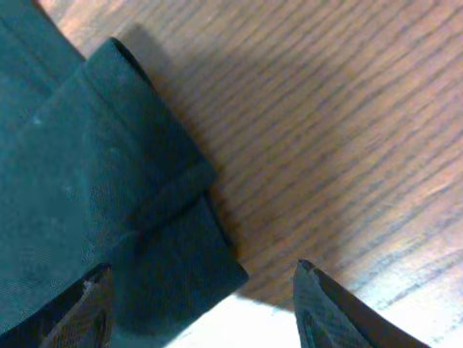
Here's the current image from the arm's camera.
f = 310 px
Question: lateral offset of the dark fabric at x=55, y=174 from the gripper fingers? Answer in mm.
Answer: Left by 62 mm

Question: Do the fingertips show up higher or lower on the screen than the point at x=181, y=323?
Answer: Higher

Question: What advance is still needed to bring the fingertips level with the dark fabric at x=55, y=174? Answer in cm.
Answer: 4.7 cm

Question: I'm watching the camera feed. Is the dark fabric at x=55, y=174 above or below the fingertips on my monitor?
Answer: Above

